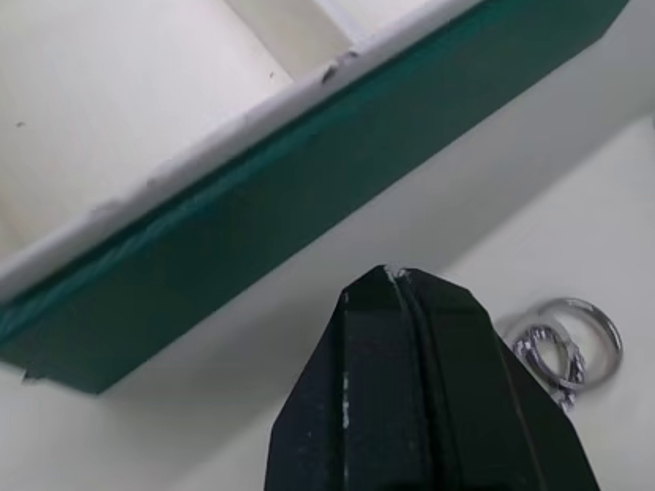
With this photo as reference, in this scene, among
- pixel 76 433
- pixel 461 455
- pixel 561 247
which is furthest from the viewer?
pixel 561 247

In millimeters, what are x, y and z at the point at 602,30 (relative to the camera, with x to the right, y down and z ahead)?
(77, -60, 168)

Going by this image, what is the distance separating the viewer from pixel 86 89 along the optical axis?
6.20 inches

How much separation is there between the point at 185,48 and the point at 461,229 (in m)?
0.086

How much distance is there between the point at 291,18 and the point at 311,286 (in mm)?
63

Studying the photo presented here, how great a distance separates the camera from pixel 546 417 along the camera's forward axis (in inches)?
2.62

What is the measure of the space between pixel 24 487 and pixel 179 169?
0.276 feet

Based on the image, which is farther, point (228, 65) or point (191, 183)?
point (228, 65)

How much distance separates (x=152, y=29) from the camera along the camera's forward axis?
16.4 cm

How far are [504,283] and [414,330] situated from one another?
0.269 feet

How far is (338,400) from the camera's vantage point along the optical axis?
0.066 m

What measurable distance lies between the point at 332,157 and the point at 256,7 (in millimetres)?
68

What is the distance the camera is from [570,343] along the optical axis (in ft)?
0.468

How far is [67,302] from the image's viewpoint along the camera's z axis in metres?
0.088

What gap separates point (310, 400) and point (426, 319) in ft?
0.057

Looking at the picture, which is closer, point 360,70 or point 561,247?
point 360,70

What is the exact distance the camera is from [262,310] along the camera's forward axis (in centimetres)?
14.3

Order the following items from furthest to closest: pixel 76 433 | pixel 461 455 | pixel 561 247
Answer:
pixel 561 247
pixel 76 433
pixel 461 455

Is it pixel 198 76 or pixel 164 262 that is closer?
pixel 164 262

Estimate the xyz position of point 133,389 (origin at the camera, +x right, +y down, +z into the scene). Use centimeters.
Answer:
(-4.2, 3.1, 13.6)

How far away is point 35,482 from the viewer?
0.422ft

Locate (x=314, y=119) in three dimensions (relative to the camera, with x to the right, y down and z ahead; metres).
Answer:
(-0.002, -0.020, 0.097)

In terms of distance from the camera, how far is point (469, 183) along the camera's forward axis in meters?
0.159
